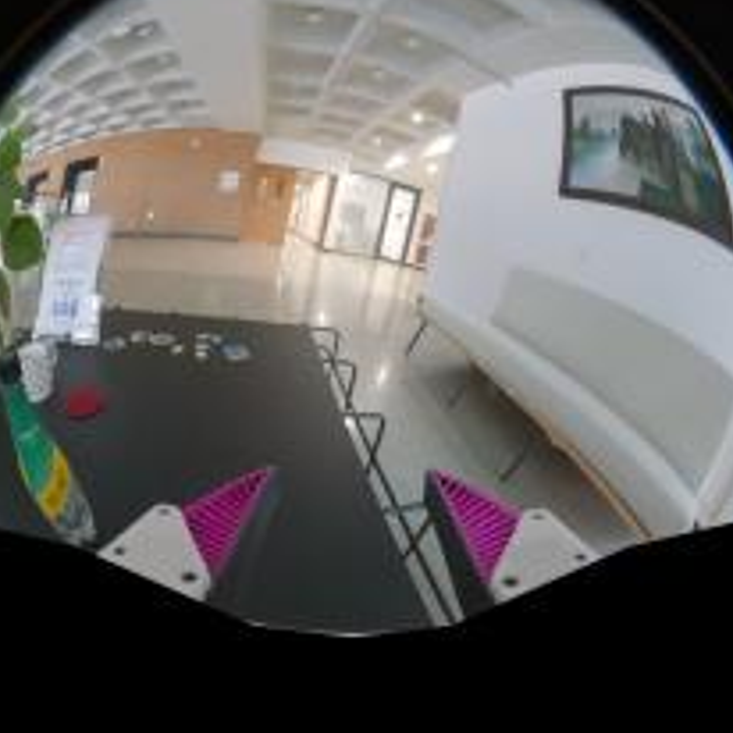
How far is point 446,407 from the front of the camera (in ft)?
4.996

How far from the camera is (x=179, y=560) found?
64 millimetres

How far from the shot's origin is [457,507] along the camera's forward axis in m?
0.114

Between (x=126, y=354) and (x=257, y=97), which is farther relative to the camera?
(x=257, y=97)

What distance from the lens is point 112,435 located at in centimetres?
32.6

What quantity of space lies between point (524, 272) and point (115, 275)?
421.1cm

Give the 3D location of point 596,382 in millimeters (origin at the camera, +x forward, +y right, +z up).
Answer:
(1256, 1170, -93)

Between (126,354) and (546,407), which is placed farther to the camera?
(546,407)

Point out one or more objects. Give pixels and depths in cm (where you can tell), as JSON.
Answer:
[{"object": "bottle", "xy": [51, 475]}, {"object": "dark desk", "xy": [222, 457], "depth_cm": 38.0}]

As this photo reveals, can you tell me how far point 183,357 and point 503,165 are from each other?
3047mm

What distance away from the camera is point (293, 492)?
14.27 inches

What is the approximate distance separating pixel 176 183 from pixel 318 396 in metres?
7.158

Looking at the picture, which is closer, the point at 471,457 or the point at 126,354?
the point at 126,354

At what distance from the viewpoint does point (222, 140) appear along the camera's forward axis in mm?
4901

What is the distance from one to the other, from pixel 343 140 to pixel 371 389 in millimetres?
6599

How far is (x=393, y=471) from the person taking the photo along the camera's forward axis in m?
0.991

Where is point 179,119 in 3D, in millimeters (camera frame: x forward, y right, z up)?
(3883, -3828, 5123)

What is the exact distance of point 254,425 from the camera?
1.526 feet
